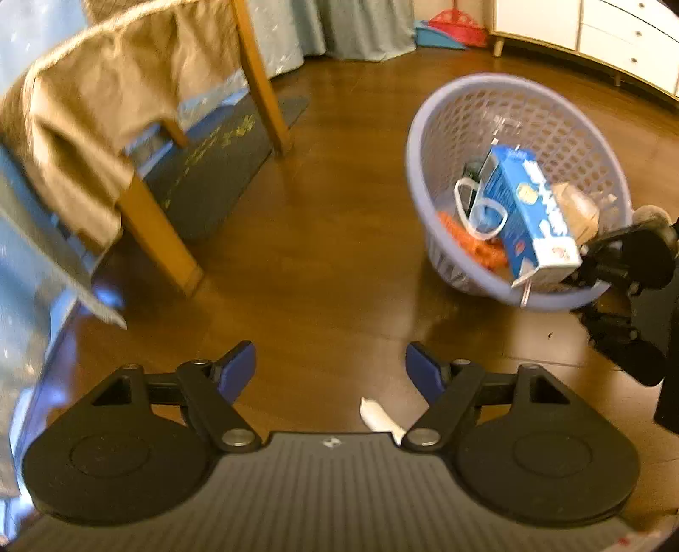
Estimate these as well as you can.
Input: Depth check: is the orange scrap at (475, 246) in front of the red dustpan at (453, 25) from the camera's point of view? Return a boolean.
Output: true
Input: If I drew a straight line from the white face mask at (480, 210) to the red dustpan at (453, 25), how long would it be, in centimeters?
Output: 132.5 cm
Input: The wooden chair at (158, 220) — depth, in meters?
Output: 0.404 m
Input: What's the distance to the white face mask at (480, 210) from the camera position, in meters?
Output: 0.241 m
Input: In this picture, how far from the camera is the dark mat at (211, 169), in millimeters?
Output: 690 mm
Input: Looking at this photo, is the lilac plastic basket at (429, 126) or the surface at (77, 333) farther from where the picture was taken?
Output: the surface at (77, 333)
